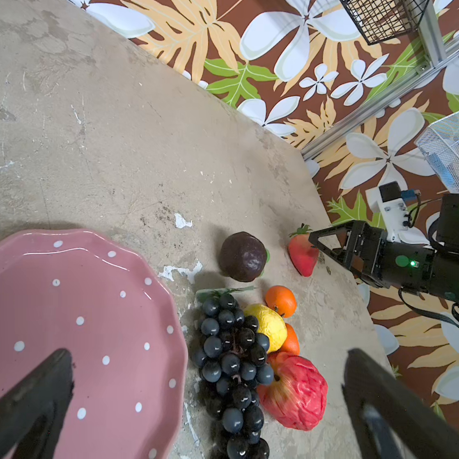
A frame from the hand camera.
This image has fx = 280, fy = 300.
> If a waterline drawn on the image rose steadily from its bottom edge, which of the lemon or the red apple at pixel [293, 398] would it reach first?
the red apple
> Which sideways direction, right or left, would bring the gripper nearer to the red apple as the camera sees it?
right
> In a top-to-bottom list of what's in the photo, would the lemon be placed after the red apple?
no
